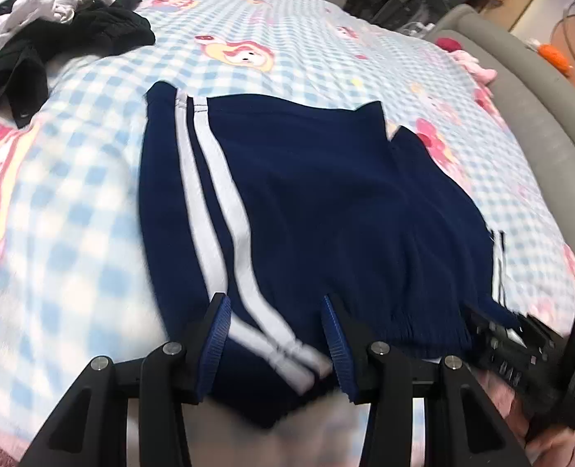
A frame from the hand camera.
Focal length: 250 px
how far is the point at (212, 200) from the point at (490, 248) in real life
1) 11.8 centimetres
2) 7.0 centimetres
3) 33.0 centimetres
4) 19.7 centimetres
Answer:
3
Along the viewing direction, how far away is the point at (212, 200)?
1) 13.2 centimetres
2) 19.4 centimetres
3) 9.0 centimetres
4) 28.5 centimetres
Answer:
1
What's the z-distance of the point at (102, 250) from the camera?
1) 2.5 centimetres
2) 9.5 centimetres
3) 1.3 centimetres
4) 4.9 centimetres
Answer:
2
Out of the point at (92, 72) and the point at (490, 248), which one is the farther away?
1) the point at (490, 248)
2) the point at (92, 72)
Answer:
1
